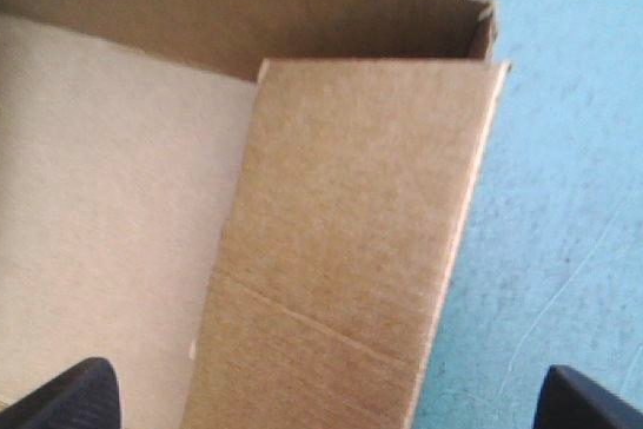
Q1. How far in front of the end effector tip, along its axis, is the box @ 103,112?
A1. 18.3 cm.

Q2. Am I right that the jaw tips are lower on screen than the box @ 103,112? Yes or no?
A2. Yes.

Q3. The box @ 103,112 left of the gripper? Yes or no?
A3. Yes.

